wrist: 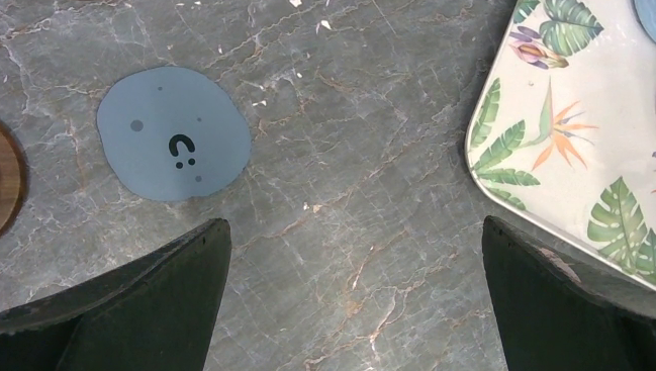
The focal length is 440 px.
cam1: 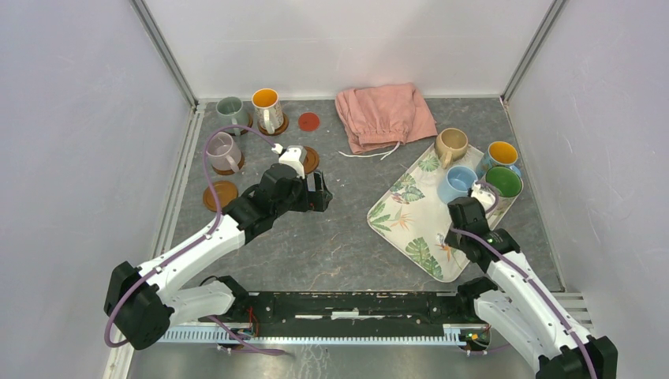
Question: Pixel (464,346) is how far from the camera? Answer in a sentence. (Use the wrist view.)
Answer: I'd say 32.9cm.

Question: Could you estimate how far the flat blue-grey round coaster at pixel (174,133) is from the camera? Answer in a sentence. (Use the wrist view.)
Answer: That's 27.4cm.

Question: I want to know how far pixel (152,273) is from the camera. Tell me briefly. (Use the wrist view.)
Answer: Close to 9.9cm.

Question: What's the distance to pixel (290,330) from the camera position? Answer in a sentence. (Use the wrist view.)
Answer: The camera is 29.3cm from pixel (290,330).

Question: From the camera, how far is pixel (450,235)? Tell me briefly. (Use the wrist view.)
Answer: 32.7cm, roughly.

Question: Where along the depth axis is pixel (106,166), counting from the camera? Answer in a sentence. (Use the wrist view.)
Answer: Pixel (106,166) sits about 26.6cm away.

